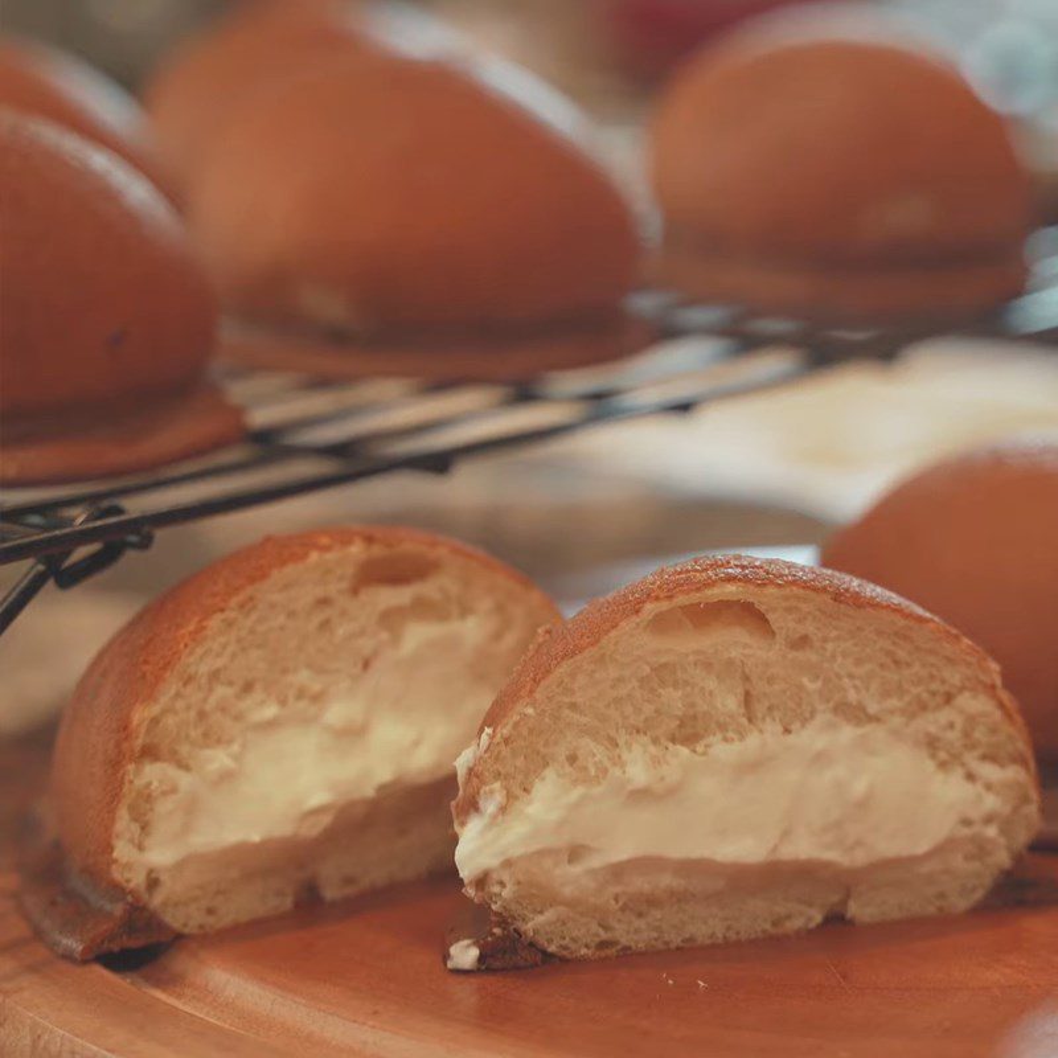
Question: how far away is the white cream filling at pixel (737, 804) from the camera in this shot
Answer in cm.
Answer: 42.3 centimetres

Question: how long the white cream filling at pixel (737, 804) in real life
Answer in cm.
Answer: 8.4 centimetres

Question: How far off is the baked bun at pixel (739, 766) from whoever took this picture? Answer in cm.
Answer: 42.3 centimetres

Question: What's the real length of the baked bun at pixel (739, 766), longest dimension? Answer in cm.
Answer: 9.3 centimetres

